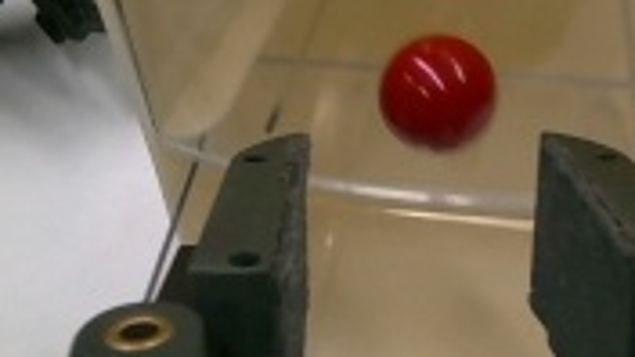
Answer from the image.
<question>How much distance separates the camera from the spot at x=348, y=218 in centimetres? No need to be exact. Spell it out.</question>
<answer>twenty-seven centimetres</answer>
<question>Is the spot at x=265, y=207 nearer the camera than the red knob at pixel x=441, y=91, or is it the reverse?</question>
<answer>the spot at x=265, y=207</answer>
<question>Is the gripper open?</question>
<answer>Yes, it's open.</answer>
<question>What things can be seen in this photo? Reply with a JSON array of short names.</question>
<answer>["shiny red ball", "gripper jaws", "clear plastic container", "white surface"]</answer>
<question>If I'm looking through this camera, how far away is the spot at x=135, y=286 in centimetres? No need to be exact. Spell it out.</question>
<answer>twenty-seven centimetres</answer>
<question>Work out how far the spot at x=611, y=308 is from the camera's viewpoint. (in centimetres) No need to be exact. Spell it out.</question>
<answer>eight centimetres</answer>
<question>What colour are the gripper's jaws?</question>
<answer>Dark grey</answer>
